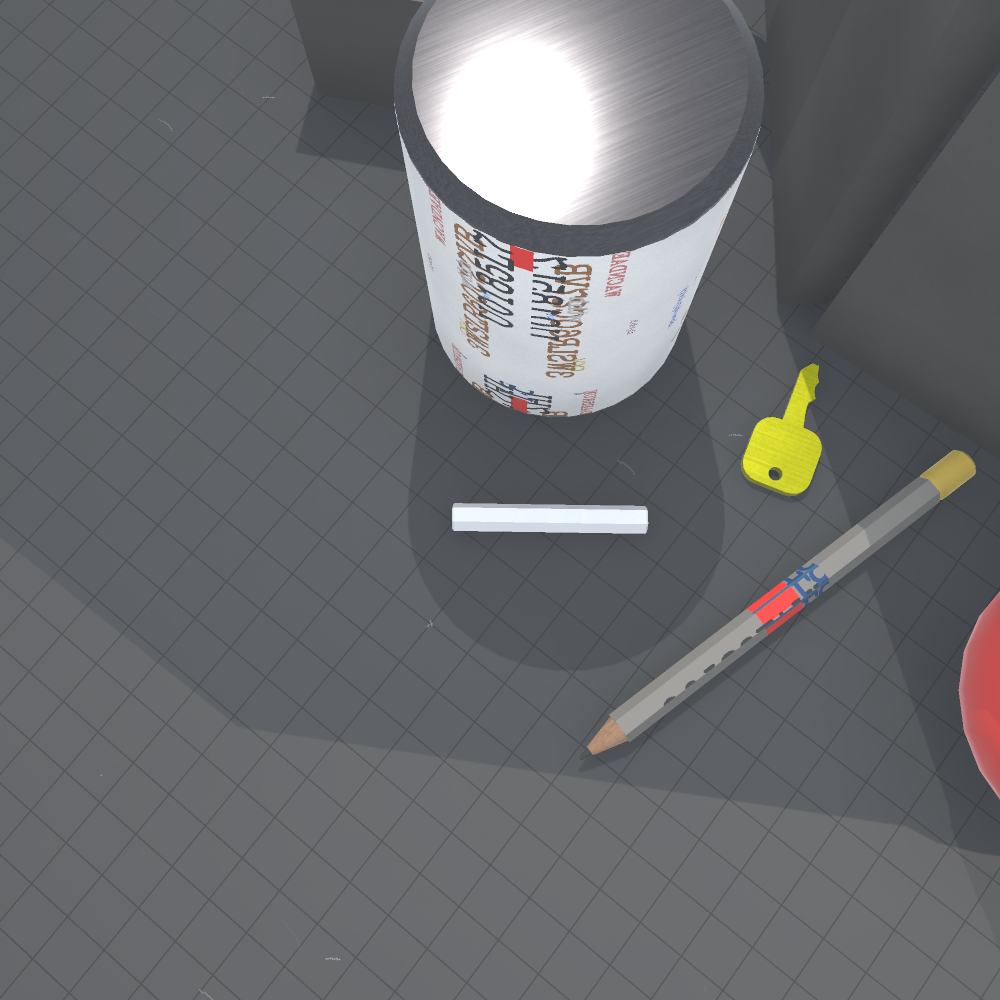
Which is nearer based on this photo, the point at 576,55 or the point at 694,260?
the point at 576,55

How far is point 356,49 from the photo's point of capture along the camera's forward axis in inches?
11.82

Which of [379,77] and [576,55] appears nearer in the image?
[576,55]

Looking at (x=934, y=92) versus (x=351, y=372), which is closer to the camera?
(x=934, y=92)

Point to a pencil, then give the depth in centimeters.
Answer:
(782, 602), 28.0 centimeters

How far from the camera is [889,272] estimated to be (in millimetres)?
256

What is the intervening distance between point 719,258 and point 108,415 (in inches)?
7.40

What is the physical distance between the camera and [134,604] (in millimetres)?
290

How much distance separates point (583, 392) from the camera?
277mm

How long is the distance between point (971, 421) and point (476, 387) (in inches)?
5.49

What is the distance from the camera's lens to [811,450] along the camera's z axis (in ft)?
0.966

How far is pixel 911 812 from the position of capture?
0.275 meters

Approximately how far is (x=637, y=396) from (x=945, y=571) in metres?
0.099

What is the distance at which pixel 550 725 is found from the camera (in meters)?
0.281

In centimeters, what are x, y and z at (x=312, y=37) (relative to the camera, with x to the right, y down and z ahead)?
(-5.4, -13.4, 29.9)

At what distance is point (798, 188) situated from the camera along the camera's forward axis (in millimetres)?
285

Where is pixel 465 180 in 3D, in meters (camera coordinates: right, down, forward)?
(-0.007, -0.061, 0.197)

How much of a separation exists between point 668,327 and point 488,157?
0.079 metres
